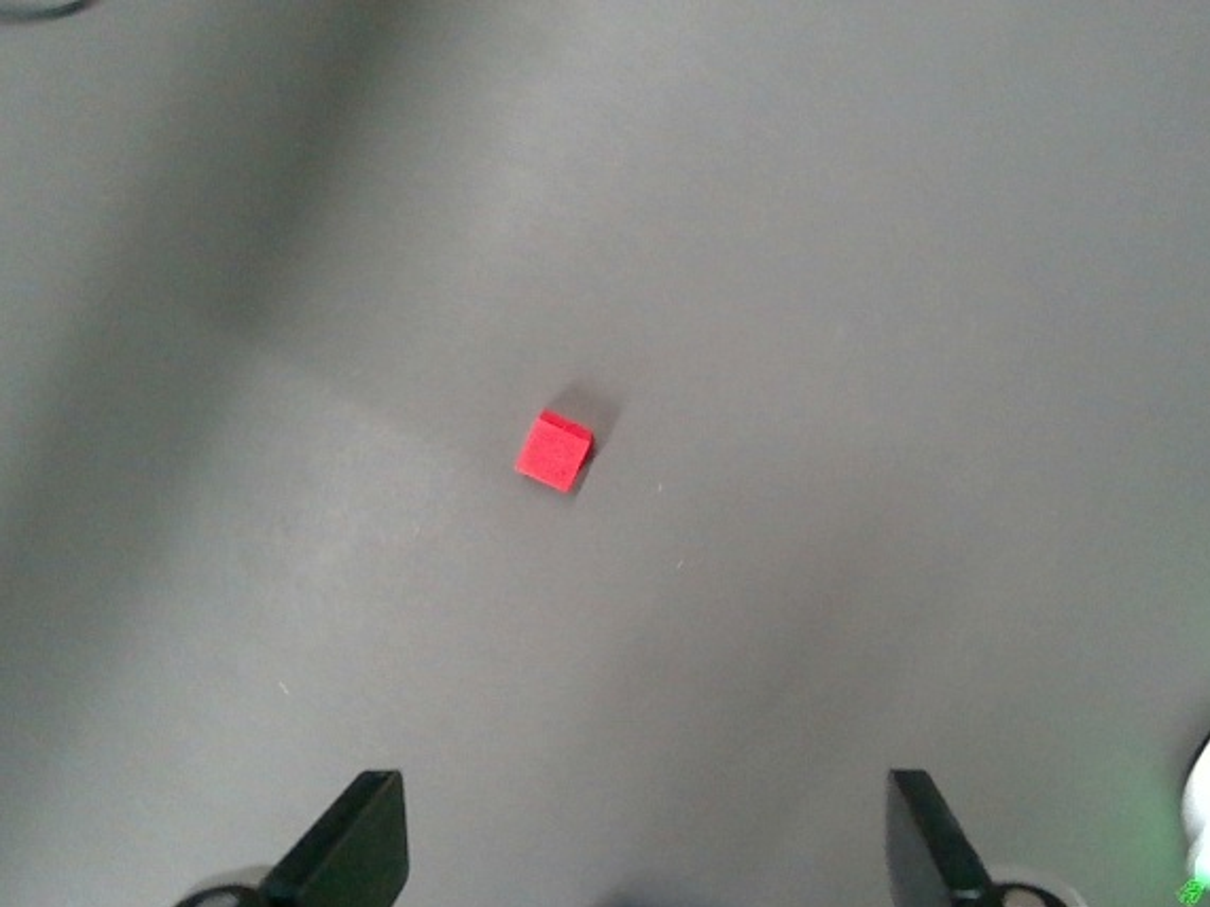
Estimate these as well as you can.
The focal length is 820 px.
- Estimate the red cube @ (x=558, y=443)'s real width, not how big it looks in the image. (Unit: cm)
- around 3.6 centimeters
